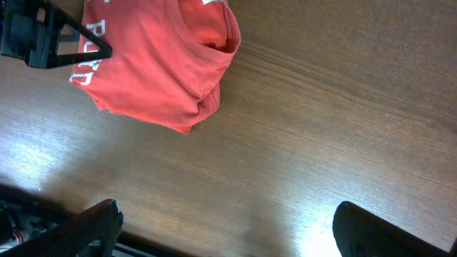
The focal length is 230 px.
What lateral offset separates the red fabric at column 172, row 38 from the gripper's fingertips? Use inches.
Looks like 2.6 inches to the left.
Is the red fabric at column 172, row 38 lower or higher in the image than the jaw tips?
The red fabric at column 172, row 38 is higher in the image.
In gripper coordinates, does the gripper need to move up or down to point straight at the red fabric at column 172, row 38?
It's up in the gripper's frame.
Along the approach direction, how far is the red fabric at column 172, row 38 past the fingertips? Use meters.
0.226 meters or so.
